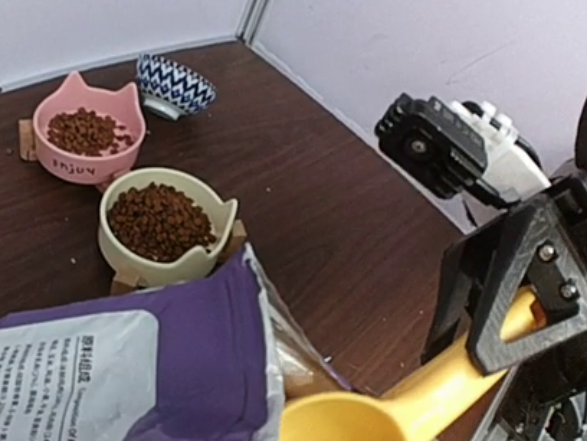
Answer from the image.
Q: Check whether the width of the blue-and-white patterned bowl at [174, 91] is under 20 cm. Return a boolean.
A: true
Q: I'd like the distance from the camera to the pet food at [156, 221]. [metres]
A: ~0.463 m
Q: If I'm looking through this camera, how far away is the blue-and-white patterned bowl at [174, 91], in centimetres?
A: ~56.5 cm
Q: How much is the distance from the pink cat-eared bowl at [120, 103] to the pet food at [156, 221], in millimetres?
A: ~177 mm
